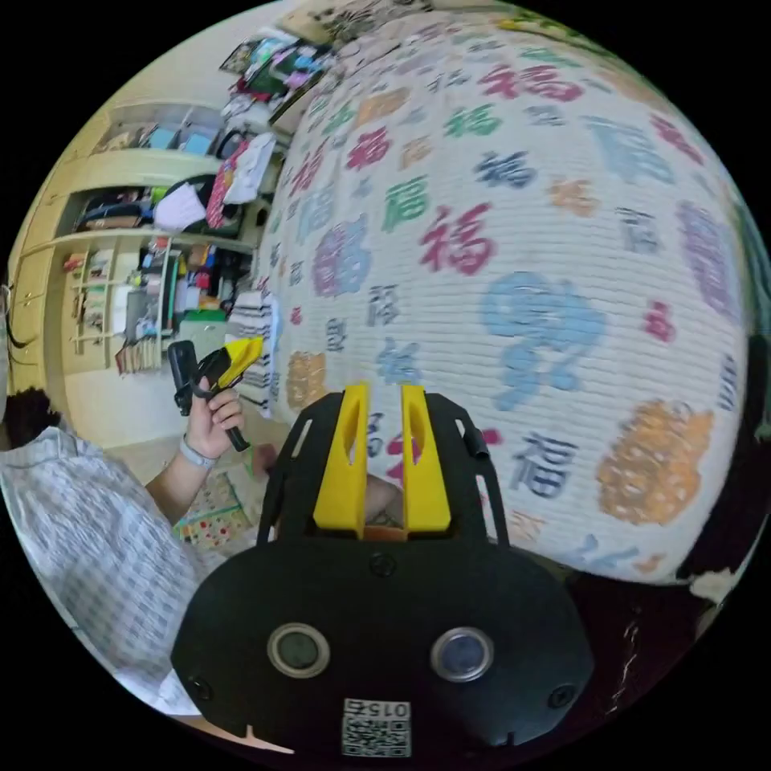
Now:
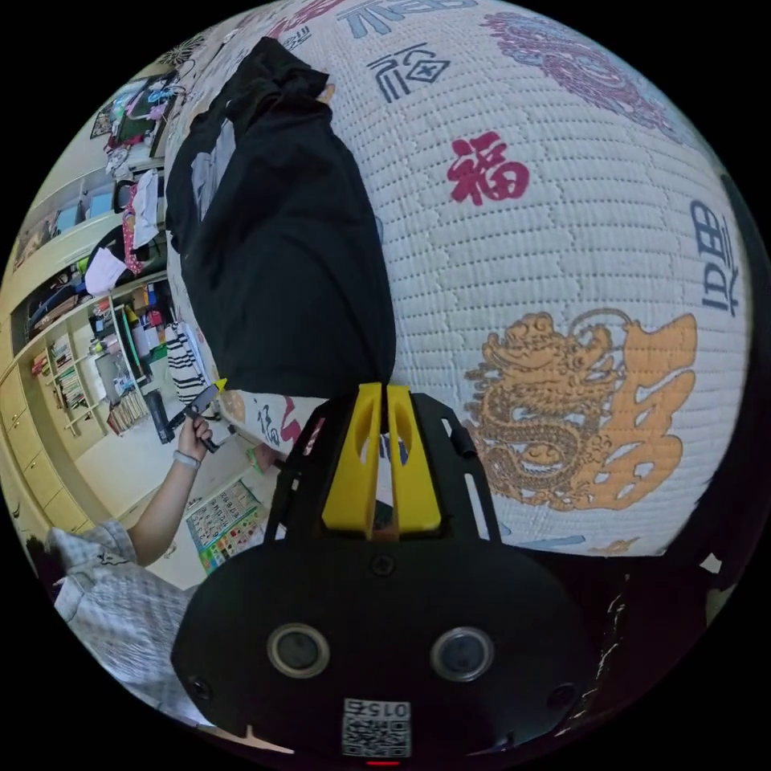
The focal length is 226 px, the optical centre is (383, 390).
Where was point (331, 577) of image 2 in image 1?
on the gripper
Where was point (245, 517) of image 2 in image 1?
[220, 516]
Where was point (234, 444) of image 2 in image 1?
hidden
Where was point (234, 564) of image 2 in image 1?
on the gripper
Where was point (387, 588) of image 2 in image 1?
on the gripper
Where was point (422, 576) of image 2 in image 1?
on the gripper
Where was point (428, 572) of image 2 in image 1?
on the gripper
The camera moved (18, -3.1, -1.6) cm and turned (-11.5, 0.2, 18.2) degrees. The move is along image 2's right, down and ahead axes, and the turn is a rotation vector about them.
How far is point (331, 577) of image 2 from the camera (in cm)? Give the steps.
Match in image 1: it moves with the camera, so can't triangulate
Estimated depth: about 4.1 cm
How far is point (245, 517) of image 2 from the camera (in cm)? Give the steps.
Match in image 1: (220, 516)
Lens distortion: too large to triangulate
Estimated depth: about 116.0 cm
